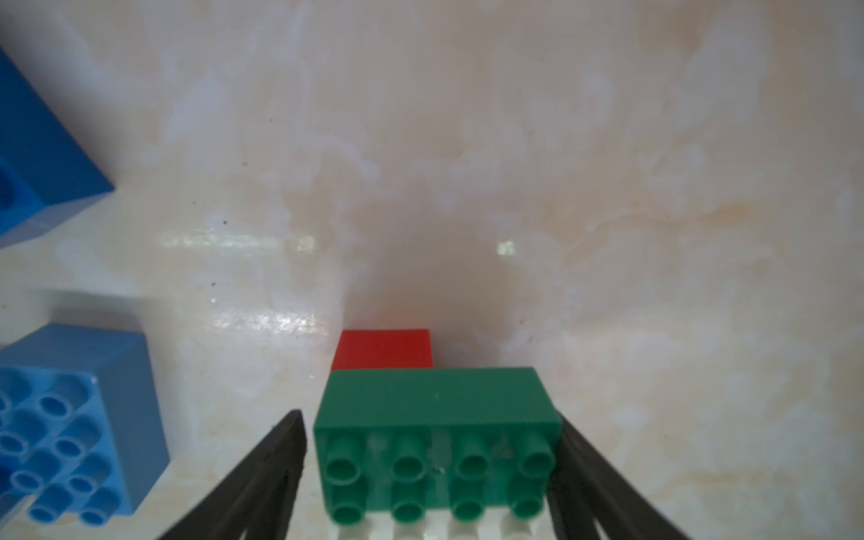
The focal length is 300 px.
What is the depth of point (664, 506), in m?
0.156
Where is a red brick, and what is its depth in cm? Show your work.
Position in the image: (383, 348)
Endpoints: (336, 350), (431, 347)
Span in pixels = sqrt((431 - 336)**2 + (350 - 347)**2) = 95 px
Physical span ~ 3.2 cm
Distance from the camera = focal length * physical span / span in pixels = 300 * 3.2 / 95 = 10.1 cm
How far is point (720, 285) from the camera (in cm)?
11.2
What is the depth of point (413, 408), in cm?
7.7
